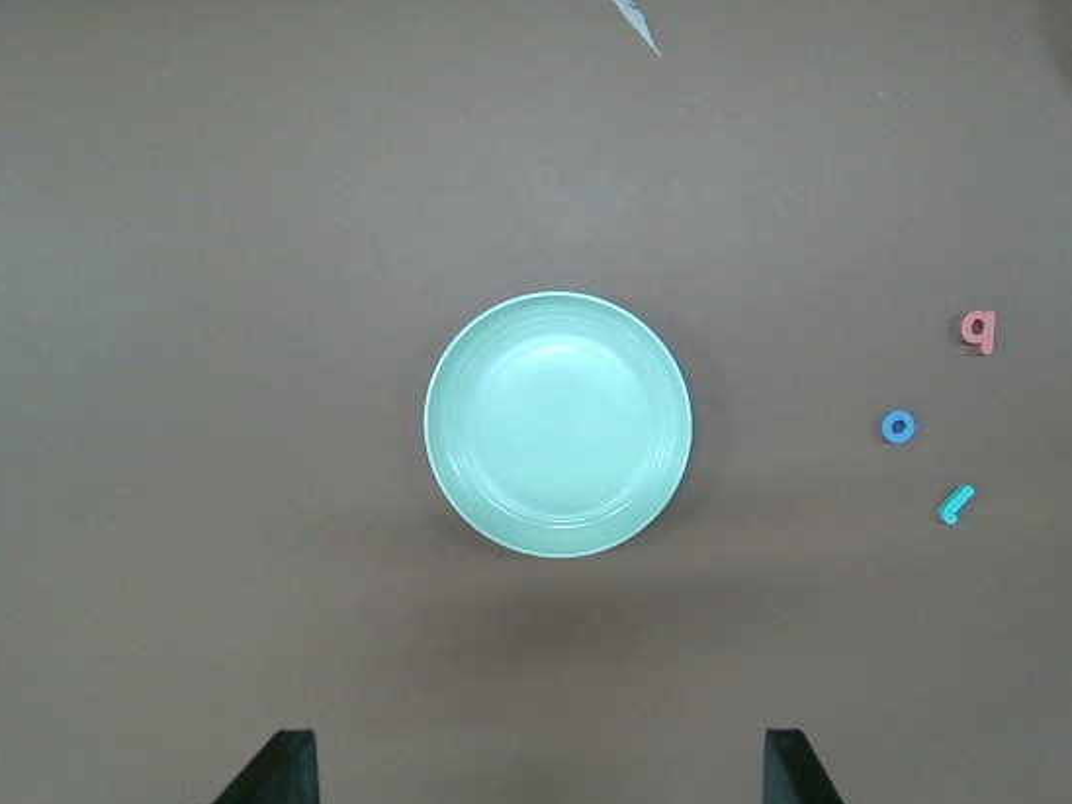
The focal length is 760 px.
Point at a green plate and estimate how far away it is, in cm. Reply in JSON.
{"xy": [556, 407], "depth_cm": 57.7}
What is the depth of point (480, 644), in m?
0.61
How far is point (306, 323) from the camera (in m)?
0.57
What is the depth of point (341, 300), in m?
0.57
